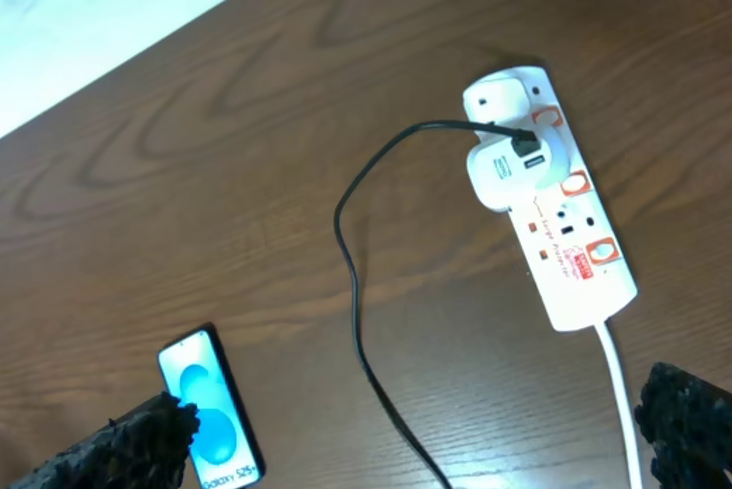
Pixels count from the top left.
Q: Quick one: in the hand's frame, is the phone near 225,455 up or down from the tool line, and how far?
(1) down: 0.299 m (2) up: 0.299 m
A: 1
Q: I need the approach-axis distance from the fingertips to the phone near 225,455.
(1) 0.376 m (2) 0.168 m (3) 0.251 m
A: 3
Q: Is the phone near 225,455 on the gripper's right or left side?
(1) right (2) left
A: 2
